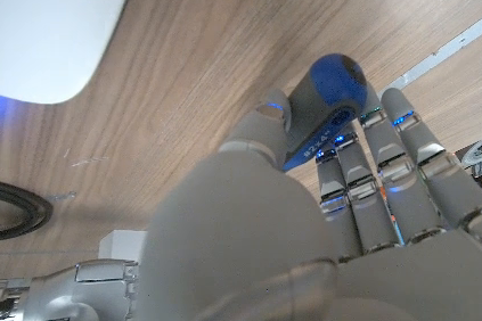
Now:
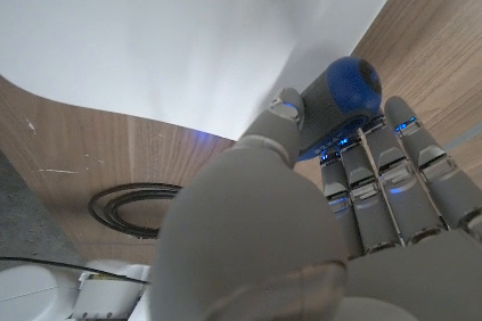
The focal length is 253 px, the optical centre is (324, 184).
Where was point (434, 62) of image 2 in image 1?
[286, 19]
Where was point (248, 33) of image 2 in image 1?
out of view
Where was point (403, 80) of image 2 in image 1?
[251, 37]
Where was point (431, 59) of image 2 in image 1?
[281, 14]
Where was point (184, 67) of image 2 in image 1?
out of view
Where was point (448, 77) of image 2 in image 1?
[307, 46]
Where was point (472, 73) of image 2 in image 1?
[333, 46]
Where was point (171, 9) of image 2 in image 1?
out of view
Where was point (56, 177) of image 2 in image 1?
out of view
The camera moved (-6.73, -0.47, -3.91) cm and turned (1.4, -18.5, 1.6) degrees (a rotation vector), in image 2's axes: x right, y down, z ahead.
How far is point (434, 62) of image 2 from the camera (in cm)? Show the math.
Match in image 1: (286, 19)
Lens distortion: small, but non-square pixels can throw off triangulation
Depth by eye ≈ 21.9 cm
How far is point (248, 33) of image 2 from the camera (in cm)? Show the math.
Match in image 1: out of view, so can't triangulate
Depth by eye ≈ 17.1 cm
